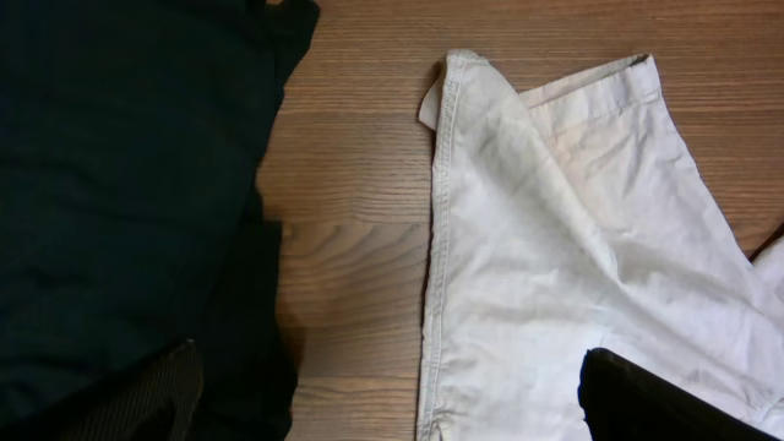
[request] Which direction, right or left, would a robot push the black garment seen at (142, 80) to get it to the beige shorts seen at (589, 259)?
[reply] right
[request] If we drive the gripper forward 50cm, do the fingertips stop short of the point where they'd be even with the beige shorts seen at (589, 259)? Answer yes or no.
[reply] no
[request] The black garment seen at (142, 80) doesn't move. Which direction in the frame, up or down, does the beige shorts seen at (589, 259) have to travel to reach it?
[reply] up
